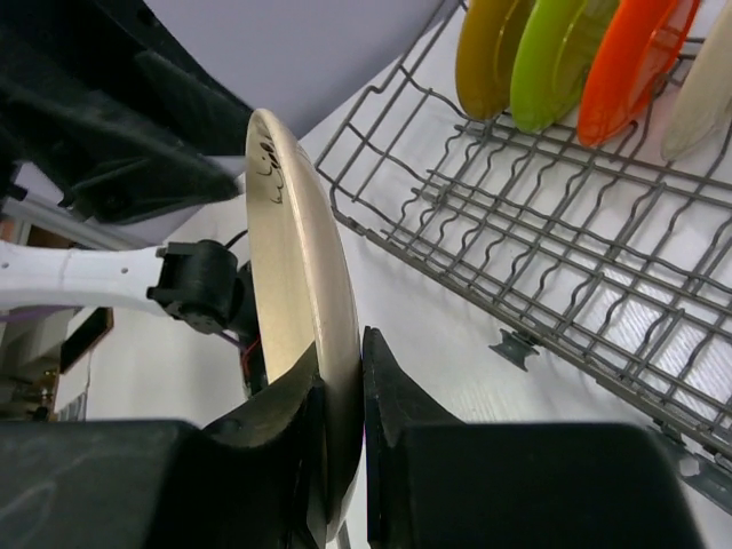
1. Range to pixel x=301, y=213?
~11.7 centimeters.
2. Range to pixel x=461, y=392?
~38.6 centimeters.
3. Range to pixel x=187, y=284?
~45.7 centimeters.
